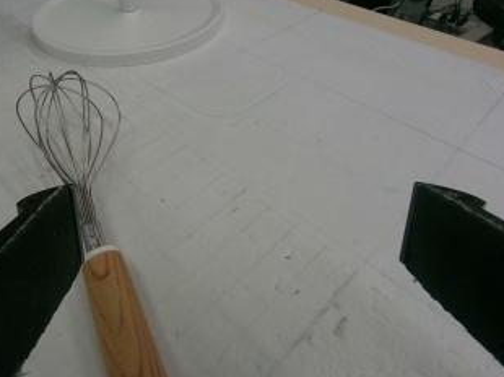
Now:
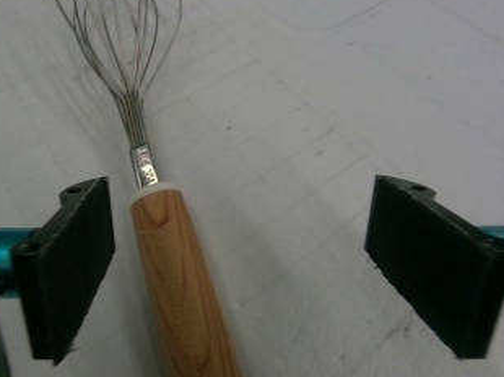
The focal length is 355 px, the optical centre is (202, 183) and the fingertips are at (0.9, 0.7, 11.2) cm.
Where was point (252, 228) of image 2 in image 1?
[183, 275]
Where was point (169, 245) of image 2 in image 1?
[109, 292]
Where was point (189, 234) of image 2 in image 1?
[126, 282]
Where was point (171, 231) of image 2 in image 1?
[111, 281]
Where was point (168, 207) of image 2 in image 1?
[108, 263]
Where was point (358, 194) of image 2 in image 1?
[267, 237]
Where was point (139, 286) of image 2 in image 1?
[91, 333]
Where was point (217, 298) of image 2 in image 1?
[150, 329]
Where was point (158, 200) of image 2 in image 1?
[101, 260]
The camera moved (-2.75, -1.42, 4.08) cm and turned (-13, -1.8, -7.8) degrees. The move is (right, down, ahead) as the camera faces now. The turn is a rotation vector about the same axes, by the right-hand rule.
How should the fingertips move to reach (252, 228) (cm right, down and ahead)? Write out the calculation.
In image 1: (183, 275)
Lens distortion: small
Without the rotation = (183, 275) rotated by (13, 1.8, 7.8) degrees = (188, 190)
Shift in x = 188 - 252 = -64 px
Pixels from centre = 188 - 202 = -14 px
Depth = (focal length × move right - pixels from centre × move ahead) / shift = (355 × (-2.75) - (-14) × 4.08) / (-64) = (-976.25 - (-57.12)) / (-64) = -919.13 / (-64) = 14.4 cm
Right of the camera = (x - centre x) × depth / focal length = (252 - 202) × 14.4 / 355 = 2.0 cm
Down from the camera = (y - centre y) × depth / focal length = (228 - 183) × 14.4 / 355 = 1.8 cm
Offset = (right, down, depth) - fingertips = (2.0, 1.8, 14.4) - (0.9, 0.7, 11.2) = (1.1, 1.1, 3.2) cm
Is that point where the fingertips would close? no
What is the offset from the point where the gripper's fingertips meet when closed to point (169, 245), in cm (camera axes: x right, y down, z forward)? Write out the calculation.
In image 1: (109, 292)
Lens distortion: small
Without the rotation = (109, 292) rotated by (13, 1.8, 7.8) degrees = (116, 196)
Shift in x = 116 - 169 = -53 px
Pixels from centre = 116 - 202 = -86 px
Depth = (focal length × move right - pixels from centre × move ahead) / shift = (355 × (-2.75) - (-86) × 4.08) / (-53) = (-976.25 - (-350.88)) / (-53) = -625.37 / (-53) = 11.8 cm
Right of the camera = (x - centre x) × depth / focal length = (169 - 202) × 11.8 / 355 = -1.1 cm
Down from the camera = (y - centre y) × depth / focal length = (245 - 183) × 11.8 / 355 = 2.1 cm
Offset = (right, down, depth) - fingertips = (-1.1, 2.1, 11.8) - (0.9, 0.7, 11.2) = (-2.0, 1.4, 0.6) cm
Is that point where the fingertips would close? maybe
